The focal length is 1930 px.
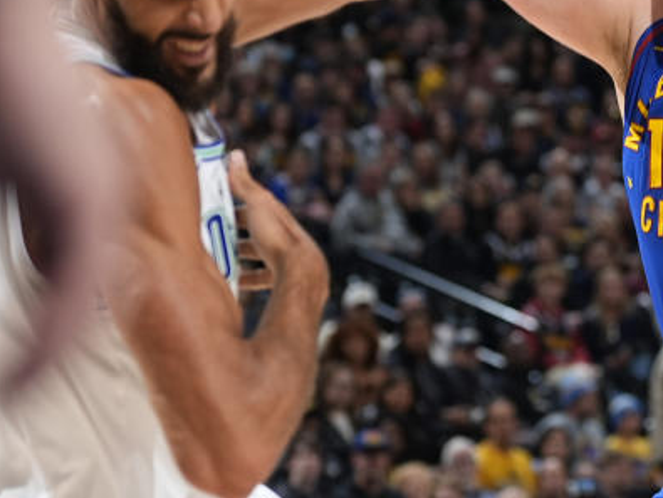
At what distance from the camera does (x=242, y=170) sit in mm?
2807

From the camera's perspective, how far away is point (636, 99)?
4788 mm

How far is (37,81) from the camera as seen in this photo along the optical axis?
3.82ft

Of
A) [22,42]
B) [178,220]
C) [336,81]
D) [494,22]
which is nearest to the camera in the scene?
[22,42]

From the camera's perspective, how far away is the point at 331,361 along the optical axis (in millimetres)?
11527

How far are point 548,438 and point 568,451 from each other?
15cm

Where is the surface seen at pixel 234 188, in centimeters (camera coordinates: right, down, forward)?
(-14, -9, 280)

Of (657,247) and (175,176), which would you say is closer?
(175,176)

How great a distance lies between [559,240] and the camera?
1488 centimetres

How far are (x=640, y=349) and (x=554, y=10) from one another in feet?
28.9

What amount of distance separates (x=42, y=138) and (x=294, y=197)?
12.8 m

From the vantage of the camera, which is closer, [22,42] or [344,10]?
[22,42]

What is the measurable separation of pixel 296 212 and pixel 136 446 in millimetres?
10589

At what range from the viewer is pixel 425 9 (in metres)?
18.7

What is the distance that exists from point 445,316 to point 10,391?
41.9 feet

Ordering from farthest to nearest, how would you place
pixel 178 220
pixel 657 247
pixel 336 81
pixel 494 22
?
1. pixel 494 22
2. pixel 336 81
3. pixel 657 247
4. pixel 178 220

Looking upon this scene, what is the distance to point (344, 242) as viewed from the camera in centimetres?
1403

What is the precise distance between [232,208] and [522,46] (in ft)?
50.7

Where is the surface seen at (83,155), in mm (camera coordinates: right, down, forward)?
(-155, -59, 1222)

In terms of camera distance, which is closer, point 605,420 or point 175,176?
point 175,176

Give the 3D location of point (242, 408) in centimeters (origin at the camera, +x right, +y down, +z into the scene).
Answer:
(-12, 22, 271)

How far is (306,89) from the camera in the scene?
15.4m

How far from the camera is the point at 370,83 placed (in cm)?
1660
